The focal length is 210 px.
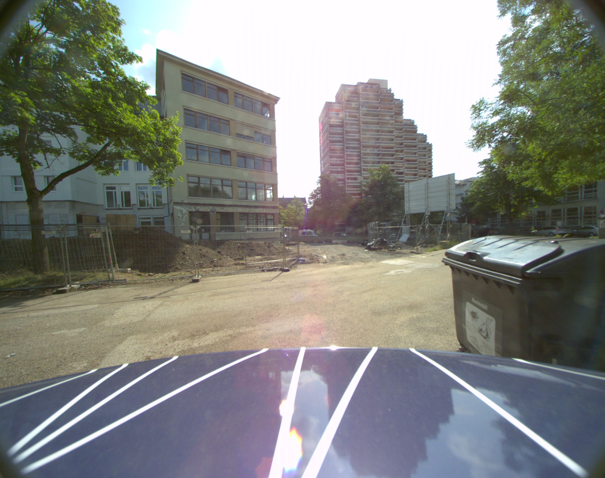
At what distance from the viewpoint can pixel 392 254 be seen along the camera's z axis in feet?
52.0

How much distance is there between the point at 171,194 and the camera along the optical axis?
89.2 ft

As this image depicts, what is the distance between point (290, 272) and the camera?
31.4 ft

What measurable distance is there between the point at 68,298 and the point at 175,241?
19.9ft

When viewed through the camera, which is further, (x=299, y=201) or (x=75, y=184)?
(x=299, y=201)

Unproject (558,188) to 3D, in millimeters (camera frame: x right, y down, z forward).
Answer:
(8742, -1812, 7300)

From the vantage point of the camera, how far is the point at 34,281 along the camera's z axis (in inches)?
270

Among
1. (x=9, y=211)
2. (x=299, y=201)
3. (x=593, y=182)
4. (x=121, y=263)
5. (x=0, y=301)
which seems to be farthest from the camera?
(x=299, y=201)

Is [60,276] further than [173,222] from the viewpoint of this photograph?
No

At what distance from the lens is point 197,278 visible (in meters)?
7.65

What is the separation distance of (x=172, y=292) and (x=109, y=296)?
5.44ft

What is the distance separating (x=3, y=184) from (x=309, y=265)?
1383 inches

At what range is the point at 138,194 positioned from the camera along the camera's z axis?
27792 millimetres

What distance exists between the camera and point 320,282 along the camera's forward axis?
7.41 metres

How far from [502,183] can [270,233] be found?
33.6 meters

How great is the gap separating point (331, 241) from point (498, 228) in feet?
122

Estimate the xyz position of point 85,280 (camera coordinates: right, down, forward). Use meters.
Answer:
(-7.41, 1.33, 7.20)

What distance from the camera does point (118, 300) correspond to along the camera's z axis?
591 centimetres

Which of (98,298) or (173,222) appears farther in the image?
(173,222)

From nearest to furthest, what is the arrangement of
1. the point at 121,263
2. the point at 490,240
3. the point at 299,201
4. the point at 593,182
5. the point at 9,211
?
the point at 593,182
the point at 121,263
the point at 9,211
the point at 490,240
the point at 299,201

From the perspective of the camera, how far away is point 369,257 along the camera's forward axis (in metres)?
15.2

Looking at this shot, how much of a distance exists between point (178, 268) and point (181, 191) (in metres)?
17.2

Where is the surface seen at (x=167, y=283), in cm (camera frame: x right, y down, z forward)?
(-504, 155, 789)
